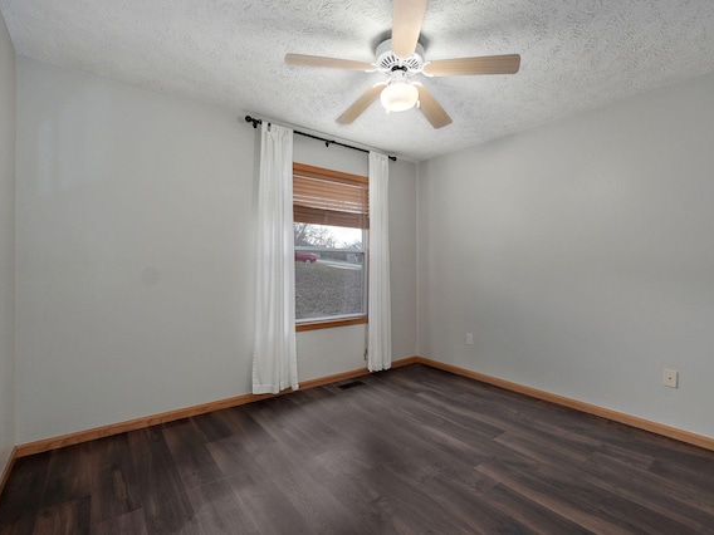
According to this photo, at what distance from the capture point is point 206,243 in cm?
291

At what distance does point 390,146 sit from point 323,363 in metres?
2.45

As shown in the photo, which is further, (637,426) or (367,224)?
(367,224)

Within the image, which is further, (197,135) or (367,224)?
(367,224)

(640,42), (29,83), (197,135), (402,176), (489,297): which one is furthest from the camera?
(402,176)

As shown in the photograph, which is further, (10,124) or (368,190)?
(368,190)

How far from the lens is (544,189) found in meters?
3.11

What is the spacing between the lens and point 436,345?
4.14m

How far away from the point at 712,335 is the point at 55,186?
445 cm

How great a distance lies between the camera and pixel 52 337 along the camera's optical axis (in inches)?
92.4

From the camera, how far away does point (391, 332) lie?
4117 mm

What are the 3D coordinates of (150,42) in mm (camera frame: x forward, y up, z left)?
(2127, 1344, 1225)

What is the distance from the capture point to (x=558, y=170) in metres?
3.02

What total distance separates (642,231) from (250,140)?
327cm

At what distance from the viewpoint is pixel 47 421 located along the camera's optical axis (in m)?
2.33

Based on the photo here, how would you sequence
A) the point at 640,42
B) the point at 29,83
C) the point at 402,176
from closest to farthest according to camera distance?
the point at 640,42
the point at 29,83
the point at 402,176

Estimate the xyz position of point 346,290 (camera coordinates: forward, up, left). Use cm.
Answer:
(390, -26, 11)

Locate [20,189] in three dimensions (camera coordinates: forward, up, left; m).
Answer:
(2.27, 0.49, 2.09)

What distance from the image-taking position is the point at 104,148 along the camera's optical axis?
8.29 feet

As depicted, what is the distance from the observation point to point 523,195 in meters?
3.28

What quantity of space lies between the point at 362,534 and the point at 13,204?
2.71m

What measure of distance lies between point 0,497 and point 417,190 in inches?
167

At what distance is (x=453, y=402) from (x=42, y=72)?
3.86m
